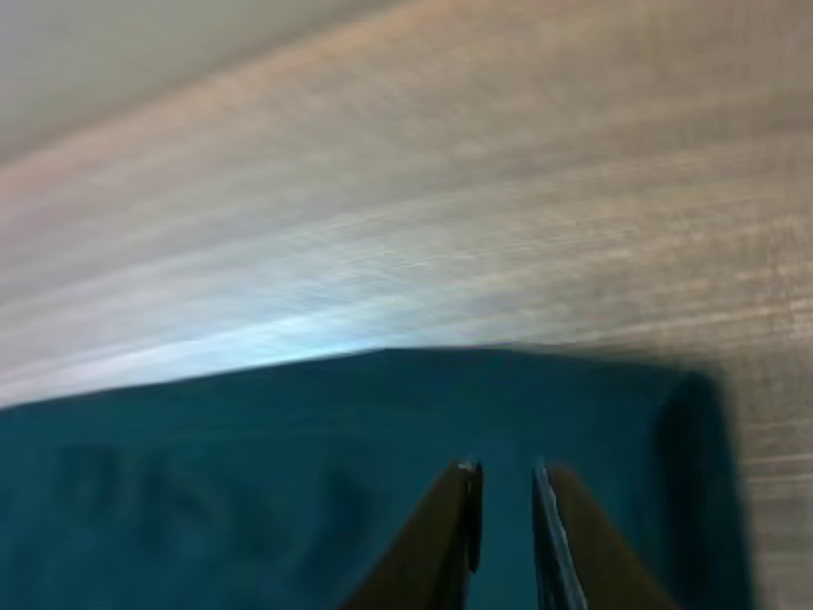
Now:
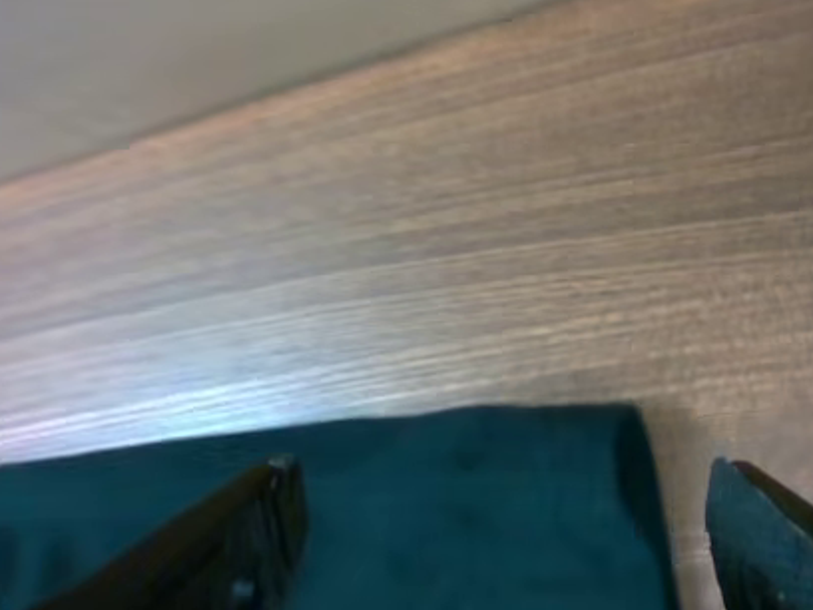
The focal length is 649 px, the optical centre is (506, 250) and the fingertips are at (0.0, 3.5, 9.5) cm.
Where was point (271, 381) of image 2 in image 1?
[342, 311]
